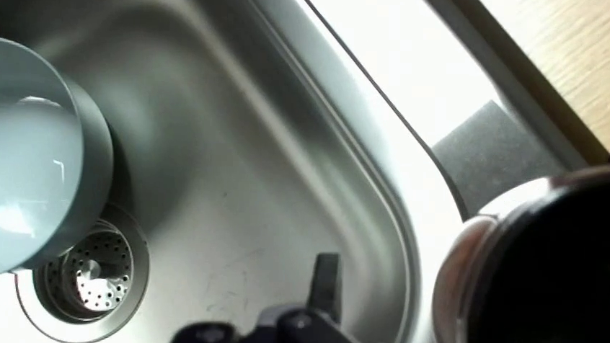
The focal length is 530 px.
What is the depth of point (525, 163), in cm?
24.7
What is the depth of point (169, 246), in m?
0.413
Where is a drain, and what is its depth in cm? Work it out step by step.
Pixel: (80, 295)
Edges: (36, 326), (144, 243)
Span in pixels = √((144 - 36)² + (326 - 243)²) = 136 px
Actual span ≈ 11.0 cm
Distance = focal length × actual span / span in pixels = 530 × 11.0 / 136 = 42.9 cm
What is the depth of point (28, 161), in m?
0.436
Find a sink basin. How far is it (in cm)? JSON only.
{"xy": [275, 171], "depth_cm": 40.5}
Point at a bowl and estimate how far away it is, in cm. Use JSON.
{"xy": [3, 149], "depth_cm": 44.0}
